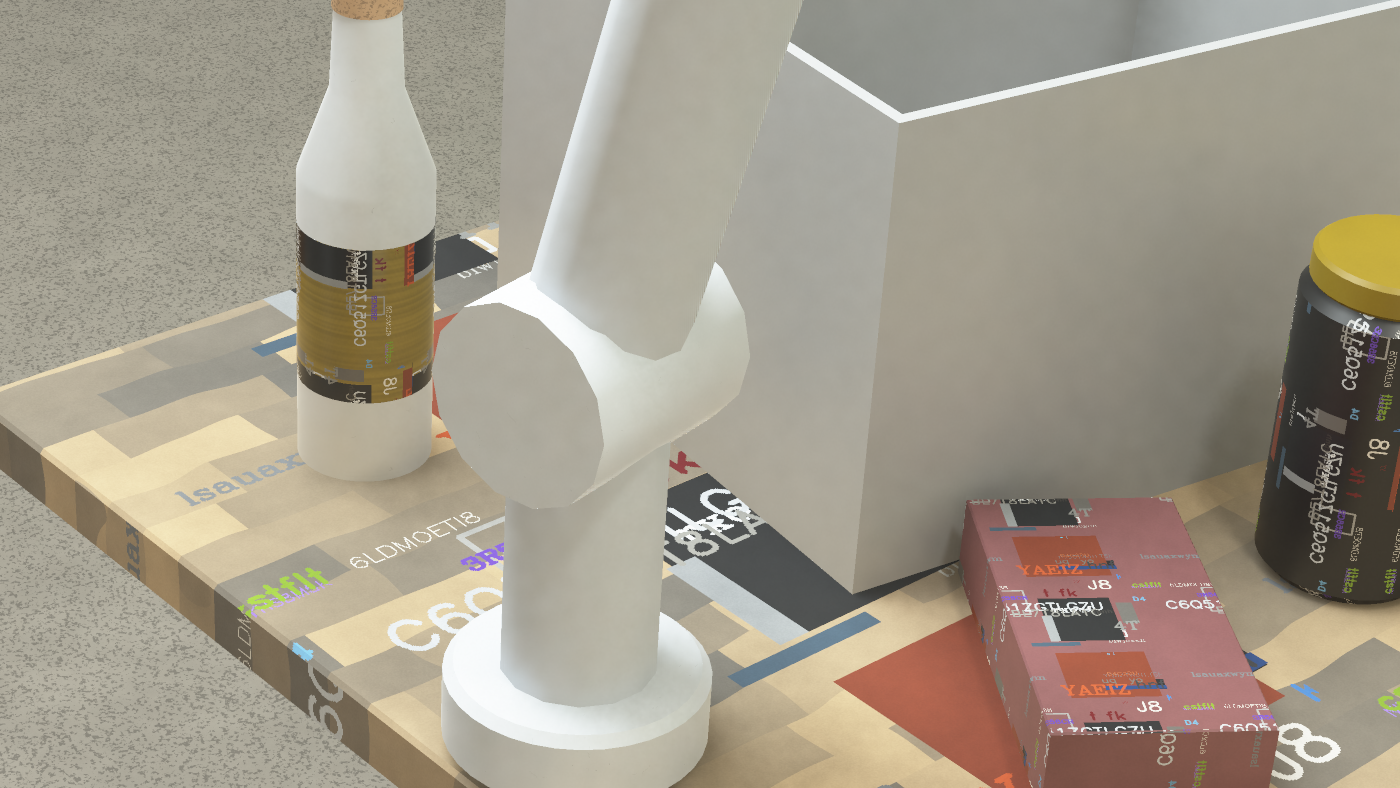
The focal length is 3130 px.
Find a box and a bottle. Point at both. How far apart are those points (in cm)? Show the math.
Box: at (1112, 646), depth ≈ 123.9 cm
Bottle: at (365, 260), depth ≈ 132.9 cm
Gap across the image ≈ 34.3 cm
Depth gap = 132.9 − 123.9 = 9.0 cm
Straight-line distance = √(gap across the image² + depth gap²) = √(34.3² + 9.0²) = 35.5 cm
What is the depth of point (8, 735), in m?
2.401
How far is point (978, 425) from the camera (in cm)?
132.5
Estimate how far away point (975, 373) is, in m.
1.310
